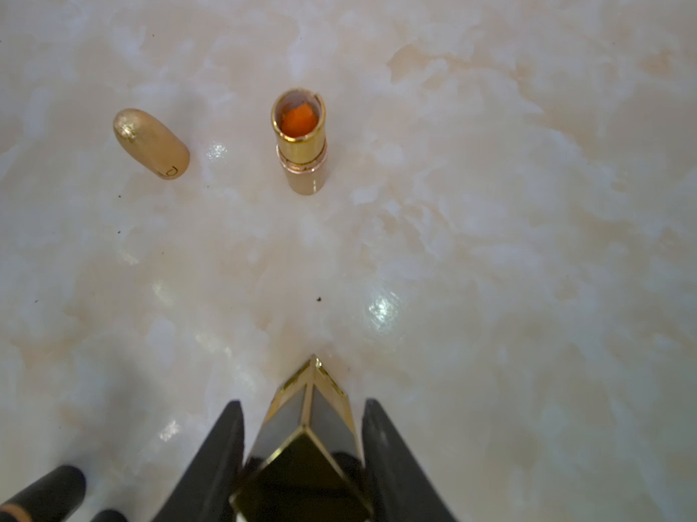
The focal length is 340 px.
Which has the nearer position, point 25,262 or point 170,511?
point 170,511

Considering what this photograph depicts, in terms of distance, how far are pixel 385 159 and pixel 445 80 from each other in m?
0.047

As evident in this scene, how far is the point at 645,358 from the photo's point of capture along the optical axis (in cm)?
16.0

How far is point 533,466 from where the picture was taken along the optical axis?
0.505 ft

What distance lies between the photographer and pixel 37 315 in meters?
0.140

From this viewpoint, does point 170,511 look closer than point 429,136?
Yes

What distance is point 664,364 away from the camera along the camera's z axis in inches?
6.34

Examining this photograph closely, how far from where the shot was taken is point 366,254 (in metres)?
0.154

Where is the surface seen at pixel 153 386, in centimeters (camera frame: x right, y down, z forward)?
(-8.7, 5.2, 14.2)

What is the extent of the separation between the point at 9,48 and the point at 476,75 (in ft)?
0.783

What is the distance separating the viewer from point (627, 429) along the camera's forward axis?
0.518 feet

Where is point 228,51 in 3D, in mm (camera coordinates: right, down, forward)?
(-60, -98, 154)

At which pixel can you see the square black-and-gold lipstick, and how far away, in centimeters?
[299,490], 7.6 centimeters

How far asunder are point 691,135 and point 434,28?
0.121 metres

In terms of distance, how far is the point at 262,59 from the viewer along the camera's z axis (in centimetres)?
15.5

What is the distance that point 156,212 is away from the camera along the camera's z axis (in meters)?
0.147

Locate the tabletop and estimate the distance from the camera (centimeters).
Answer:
[560,256], 16.0 centimeters

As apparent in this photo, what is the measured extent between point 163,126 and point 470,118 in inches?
5.38
